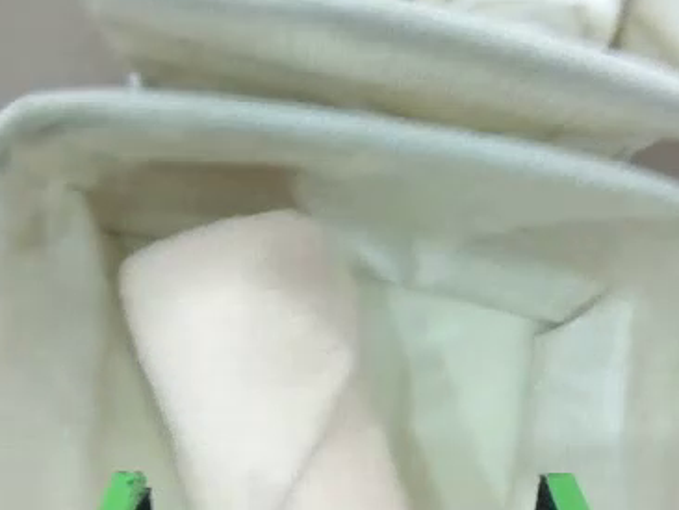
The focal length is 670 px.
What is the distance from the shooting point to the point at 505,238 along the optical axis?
237 millimetres

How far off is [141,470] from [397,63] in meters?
0.196

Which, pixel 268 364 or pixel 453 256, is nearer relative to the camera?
pixel 268 364

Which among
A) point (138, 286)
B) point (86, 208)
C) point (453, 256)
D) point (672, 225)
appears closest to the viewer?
point (672, 225)

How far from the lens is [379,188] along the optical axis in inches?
7.92

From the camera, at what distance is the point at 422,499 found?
10.75 inches

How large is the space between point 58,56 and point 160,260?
13.3 cm

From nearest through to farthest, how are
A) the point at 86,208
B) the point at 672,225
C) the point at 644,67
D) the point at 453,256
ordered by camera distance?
the point at 644,67
the point at 672,225
the point at 86,208
the point at 453,256

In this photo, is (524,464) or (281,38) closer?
(281,38)

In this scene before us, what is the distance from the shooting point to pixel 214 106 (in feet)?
0.517

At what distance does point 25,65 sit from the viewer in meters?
0.270

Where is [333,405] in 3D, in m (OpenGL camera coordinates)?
(-0.002, -0.047, -0.205)

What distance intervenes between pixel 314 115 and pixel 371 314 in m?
0.131

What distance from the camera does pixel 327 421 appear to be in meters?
0.204

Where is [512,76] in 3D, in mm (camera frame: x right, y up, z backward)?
(43, 46, -163)

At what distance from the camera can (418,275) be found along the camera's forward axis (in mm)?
271

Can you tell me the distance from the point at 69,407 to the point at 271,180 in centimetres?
10.8

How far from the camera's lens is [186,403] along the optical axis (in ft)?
0.653

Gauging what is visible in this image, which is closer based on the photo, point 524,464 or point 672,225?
point 672,225

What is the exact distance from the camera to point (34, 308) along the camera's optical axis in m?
0.196

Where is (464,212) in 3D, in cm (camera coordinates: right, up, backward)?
(4.0, 1.4, -21.4)

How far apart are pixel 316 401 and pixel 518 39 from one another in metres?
0.120

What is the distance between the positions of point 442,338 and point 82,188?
6.09 inches
